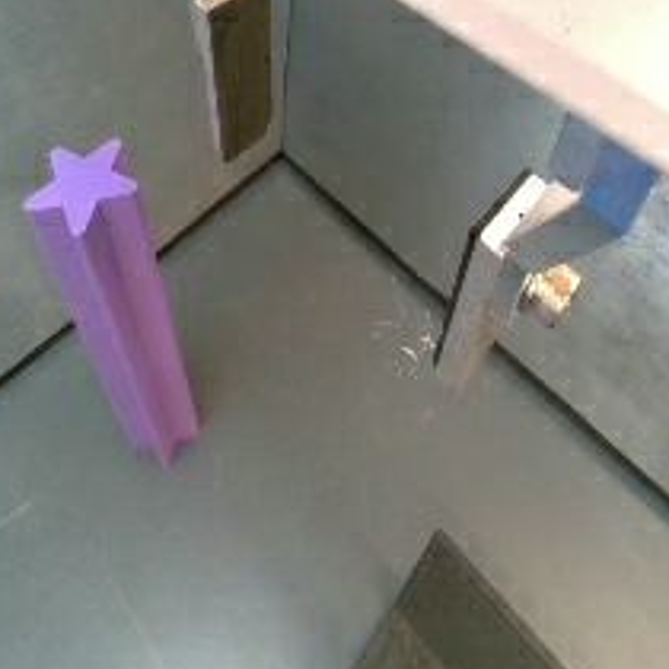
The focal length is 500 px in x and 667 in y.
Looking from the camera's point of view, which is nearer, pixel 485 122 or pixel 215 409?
pixel 215 409

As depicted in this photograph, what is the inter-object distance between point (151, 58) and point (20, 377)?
19.4cm

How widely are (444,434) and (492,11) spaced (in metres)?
0.263

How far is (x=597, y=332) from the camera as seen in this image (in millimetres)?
314

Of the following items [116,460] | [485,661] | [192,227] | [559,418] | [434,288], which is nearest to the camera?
[485,661]

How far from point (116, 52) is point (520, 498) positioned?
13.81 inches

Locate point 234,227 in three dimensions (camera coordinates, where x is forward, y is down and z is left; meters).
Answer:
(0.393, -0.064, 0.080)

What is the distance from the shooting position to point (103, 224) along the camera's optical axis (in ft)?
0.630

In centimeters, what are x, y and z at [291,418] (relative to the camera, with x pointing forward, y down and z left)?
(31.9, 4.0, 2.8)

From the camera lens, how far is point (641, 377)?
0.302 meters

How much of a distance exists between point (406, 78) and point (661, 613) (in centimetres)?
30.0

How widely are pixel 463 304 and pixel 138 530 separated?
0.762 ft

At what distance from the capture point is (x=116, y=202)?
18.9 cm

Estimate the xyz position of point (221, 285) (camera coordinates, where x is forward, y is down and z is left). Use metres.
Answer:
(0.366, -0.027, 0.084)

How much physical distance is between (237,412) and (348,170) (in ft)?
0.570

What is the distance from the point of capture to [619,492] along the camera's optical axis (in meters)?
0.307

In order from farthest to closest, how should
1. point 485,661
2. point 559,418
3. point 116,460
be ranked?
point 559,418 > point 116,460 > point 485,661

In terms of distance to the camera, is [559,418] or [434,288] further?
[434,288]

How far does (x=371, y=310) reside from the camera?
36.1cm

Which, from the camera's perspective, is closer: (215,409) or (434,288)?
(215,409)

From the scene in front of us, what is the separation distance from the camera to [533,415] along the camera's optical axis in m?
0.328

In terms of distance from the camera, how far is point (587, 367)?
316 millimetres

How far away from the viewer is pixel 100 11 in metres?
0.337
